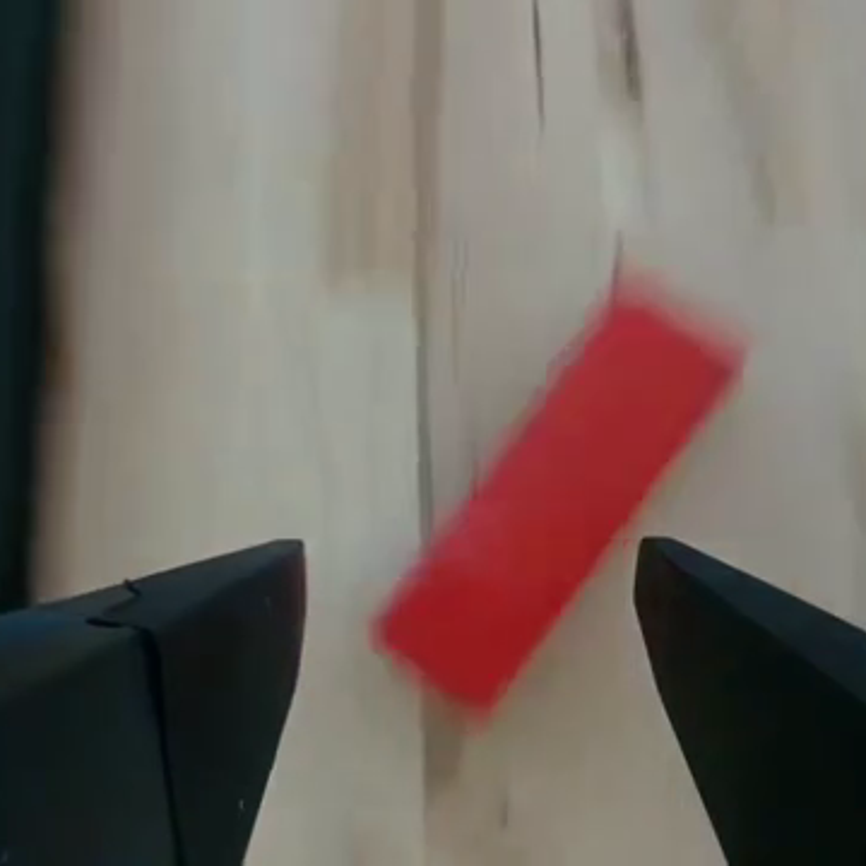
**Question:** Quick question, how long is the red block?
**Answer:** 8.8 cm

**Question:** To pick up the red block, how wide is it across?
**Answer:** 2.7 cm

**Question:** depth from camera for the red block
**Answer:** 15.3 cm

